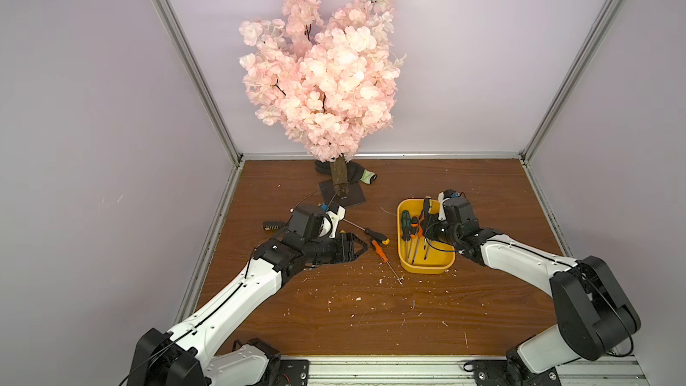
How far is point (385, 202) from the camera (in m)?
1.103
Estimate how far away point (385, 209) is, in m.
1.079
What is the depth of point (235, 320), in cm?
47.6
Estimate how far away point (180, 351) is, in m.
0.424
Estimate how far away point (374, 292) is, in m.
0.887
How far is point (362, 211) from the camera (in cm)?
107.2
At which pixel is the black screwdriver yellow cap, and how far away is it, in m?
(386, 242), 0.966 m
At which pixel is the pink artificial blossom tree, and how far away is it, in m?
(330, 80), 0.623 m
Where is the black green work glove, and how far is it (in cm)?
(356, 173), 115.5 cm
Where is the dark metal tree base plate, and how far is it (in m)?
(354, 195), 1.113 m
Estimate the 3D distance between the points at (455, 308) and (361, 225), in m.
0.377
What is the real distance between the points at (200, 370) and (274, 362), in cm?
30.4
